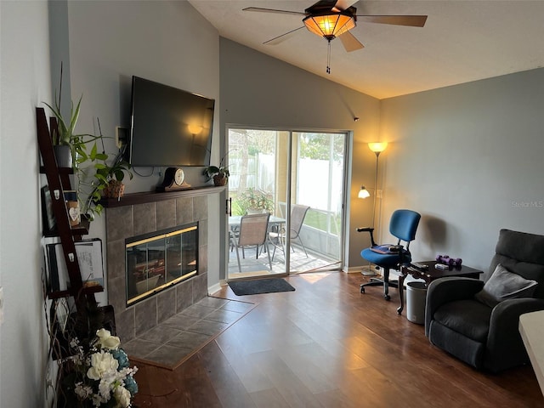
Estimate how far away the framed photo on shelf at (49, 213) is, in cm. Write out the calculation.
Edges: (46, 184), (49, 236)
Real span ≈ 25.0 cm
Span in pixels = sqrt((49 - 46)^2 + (236 - 184)^2) = 52 px
Focal length ≈ 400 px
Depth = focal length * real span / span in pixels = 400 * 25.0 / 52 = 192.3 cm
